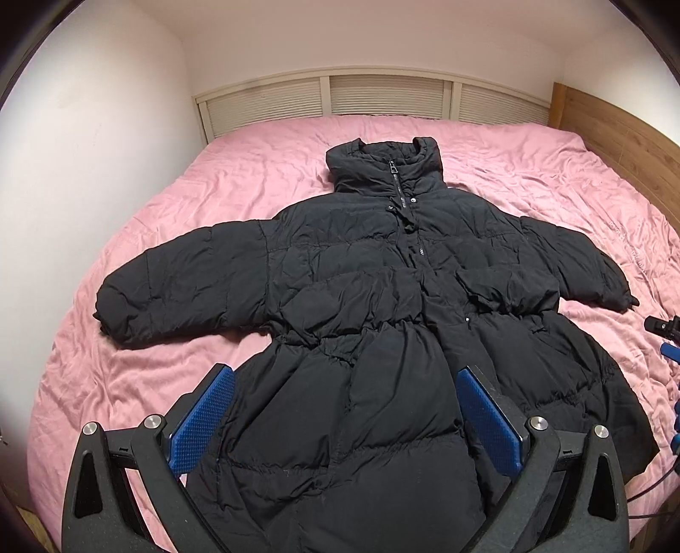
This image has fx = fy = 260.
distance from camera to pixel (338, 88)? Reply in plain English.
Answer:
The distance between the lens and pixel (338, 88) is 43.5 inches.
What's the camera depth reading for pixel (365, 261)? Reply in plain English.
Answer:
The camera's distance to pixel (365, 261) comes out to 14.8 inches.
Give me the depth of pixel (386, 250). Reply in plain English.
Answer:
Looking through the camera, pixel (386, 250) is about 15.5 inches away.
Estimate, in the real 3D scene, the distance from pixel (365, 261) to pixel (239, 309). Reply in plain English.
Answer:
The segment joining pixel (365, 261) and pixel (239, 309) has a length of 7.4 inches.
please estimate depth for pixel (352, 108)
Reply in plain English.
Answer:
Pixel (352, 108) appears at a camera distance of 47.0 inches.
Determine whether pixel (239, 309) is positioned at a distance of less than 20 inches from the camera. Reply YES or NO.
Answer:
YES
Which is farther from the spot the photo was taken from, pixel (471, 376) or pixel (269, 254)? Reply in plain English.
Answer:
Of pixel (471, 376) and pixel (269, 254), the one with the larger depth is pixel (269, 254).
